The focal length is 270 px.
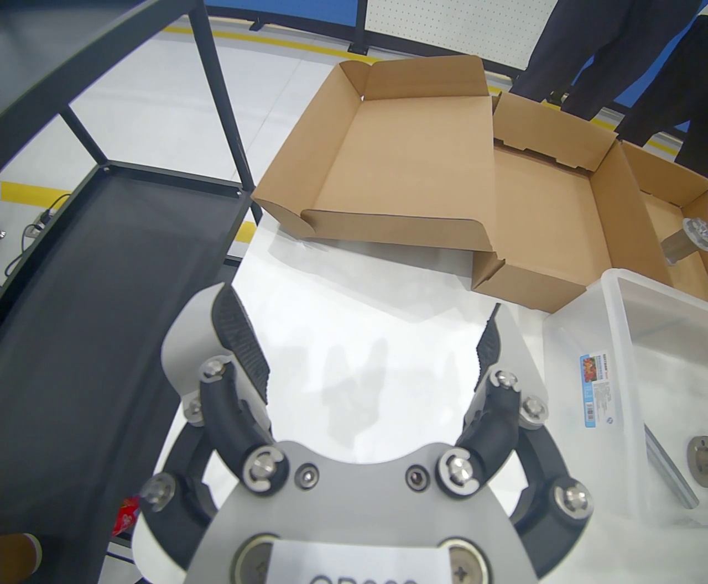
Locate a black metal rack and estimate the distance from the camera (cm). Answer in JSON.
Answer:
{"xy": [110, 276], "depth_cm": 45.2}

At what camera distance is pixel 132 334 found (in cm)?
41.7

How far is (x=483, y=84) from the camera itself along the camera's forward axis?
356 millimetres

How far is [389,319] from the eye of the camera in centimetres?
28.4

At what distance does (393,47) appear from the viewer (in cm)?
148.8

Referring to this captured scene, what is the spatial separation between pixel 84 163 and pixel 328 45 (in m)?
1.489

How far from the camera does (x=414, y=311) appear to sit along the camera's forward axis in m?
0.289

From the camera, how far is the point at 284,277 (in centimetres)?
29.7

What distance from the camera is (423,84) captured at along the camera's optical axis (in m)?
0.380

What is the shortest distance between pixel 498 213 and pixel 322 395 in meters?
0.334

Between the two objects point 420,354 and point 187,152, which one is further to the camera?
point 187,152

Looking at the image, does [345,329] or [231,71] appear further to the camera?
[231,71]

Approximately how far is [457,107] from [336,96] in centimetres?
17.4

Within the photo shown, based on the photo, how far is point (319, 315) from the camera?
28.1 cm

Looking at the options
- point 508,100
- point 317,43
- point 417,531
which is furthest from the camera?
point 317,43

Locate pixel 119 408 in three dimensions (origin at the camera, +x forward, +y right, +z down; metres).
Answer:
(0.374, -0.341, 0.169)

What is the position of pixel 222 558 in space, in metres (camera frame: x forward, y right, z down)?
(0.051, -0.026, 0.054)

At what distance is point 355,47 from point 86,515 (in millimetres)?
2192
